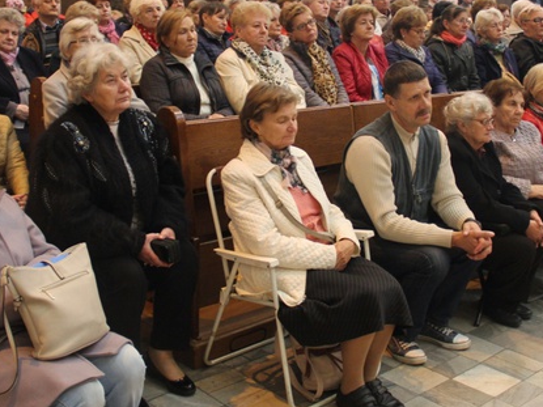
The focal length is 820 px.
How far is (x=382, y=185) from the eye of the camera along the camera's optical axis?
12.3 ft

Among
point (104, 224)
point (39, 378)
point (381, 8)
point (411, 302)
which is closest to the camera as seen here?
point (39, 378)

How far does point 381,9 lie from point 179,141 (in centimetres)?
638

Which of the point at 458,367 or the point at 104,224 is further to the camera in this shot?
the point at 458,367

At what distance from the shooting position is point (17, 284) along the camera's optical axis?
7.78 feet

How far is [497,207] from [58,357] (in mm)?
2584

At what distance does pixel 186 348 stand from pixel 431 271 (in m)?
1.16

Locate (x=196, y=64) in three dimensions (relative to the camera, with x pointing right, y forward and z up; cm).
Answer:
(-42, 458, 78)

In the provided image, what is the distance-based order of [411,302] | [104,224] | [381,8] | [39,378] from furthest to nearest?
[381,8] > [411,302] > [104,224] > [39,378]

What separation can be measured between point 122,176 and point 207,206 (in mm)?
654

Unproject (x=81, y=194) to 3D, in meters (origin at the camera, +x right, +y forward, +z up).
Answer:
(-0.74, 3.19, 0.04)

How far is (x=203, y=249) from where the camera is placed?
3.90 metres

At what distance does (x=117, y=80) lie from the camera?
10.7 ft

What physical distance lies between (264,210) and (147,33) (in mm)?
2303

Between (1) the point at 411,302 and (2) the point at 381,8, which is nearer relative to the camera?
(1) the point at 411,302

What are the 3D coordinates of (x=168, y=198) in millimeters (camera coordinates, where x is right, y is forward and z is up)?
(-442, 3509, 23)

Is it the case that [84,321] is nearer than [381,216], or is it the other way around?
[84,321]

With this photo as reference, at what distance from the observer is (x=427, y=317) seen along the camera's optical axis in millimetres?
4153

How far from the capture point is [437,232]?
379cm

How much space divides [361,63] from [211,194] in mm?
2392

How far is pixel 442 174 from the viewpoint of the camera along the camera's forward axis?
159 inches

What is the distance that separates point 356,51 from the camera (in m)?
5.58

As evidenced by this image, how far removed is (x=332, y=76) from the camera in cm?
533
